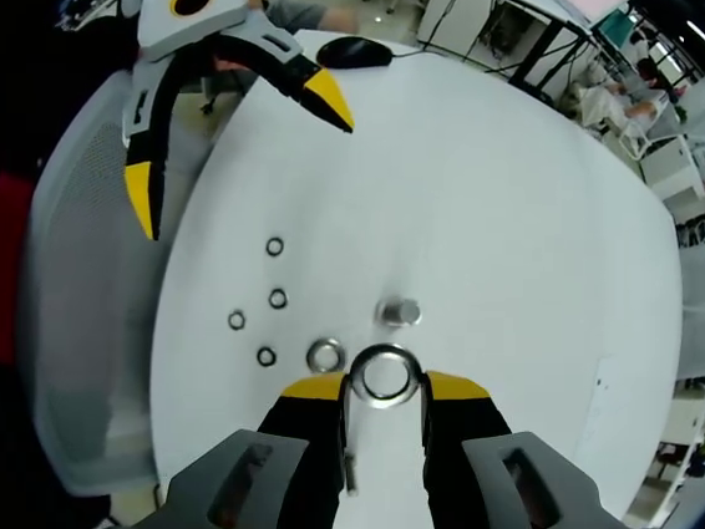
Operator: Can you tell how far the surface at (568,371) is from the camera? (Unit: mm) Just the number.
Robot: 236
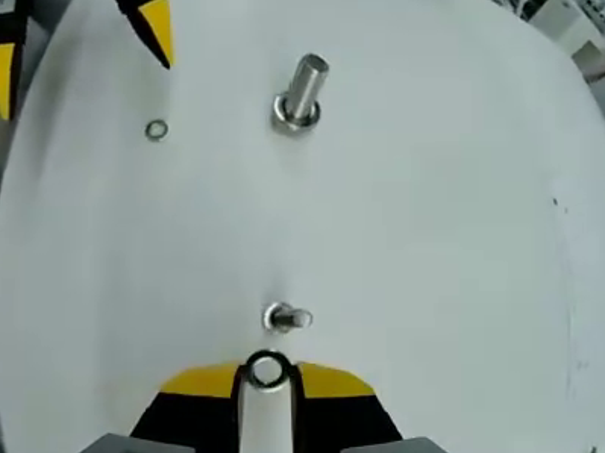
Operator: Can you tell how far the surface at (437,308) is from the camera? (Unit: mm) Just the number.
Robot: 231
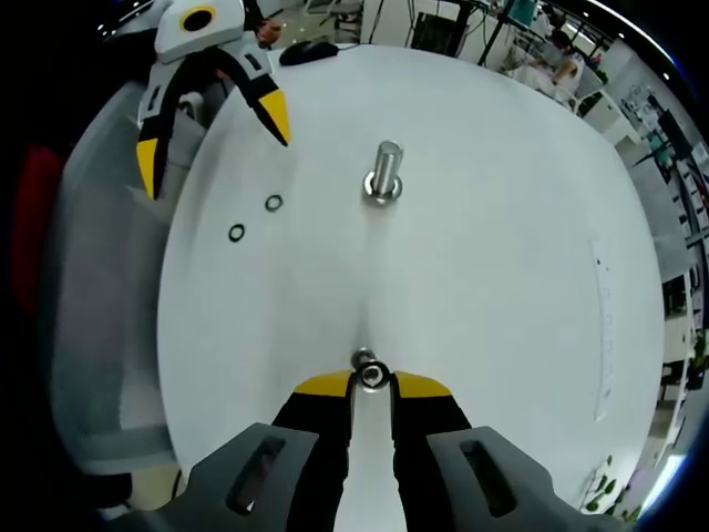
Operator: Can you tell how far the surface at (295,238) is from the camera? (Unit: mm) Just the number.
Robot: 201
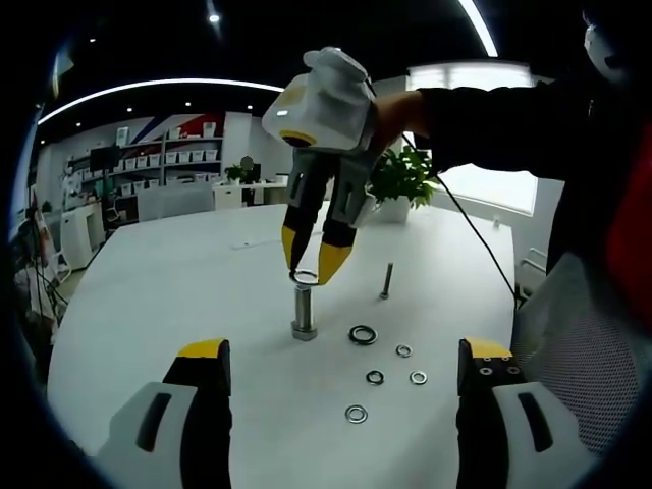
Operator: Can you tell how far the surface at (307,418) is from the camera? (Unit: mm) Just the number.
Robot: 141
